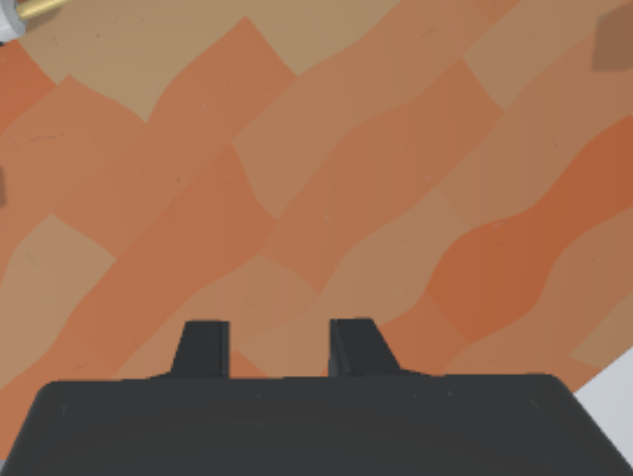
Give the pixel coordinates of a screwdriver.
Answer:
[12, 15]

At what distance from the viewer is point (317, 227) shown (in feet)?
0.903

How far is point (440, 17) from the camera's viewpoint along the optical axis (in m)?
0.251

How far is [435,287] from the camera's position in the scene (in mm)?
287

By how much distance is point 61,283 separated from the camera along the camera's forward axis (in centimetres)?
27.7

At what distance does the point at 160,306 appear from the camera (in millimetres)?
283

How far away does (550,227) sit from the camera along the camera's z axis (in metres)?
0.281

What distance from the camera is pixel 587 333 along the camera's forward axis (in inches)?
11.71
